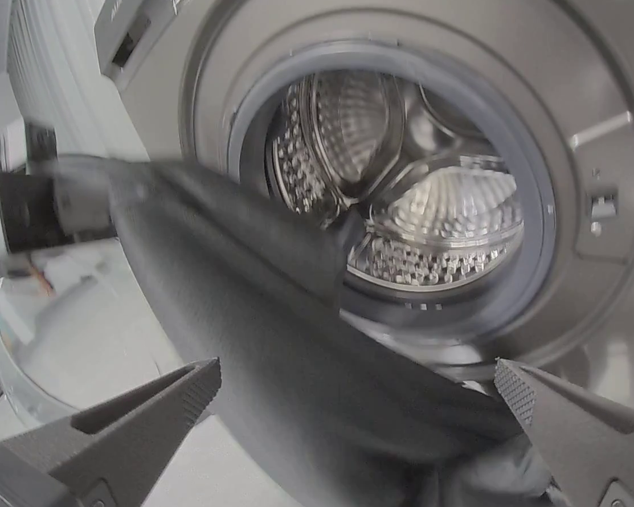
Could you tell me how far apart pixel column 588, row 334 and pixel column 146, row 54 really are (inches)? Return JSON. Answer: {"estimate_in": 21.0}
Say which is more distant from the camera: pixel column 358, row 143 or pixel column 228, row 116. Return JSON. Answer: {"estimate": "pixel column 358, row 143"}
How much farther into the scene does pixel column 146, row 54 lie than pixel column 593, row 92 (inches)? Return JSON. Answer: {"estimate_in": 6.4}
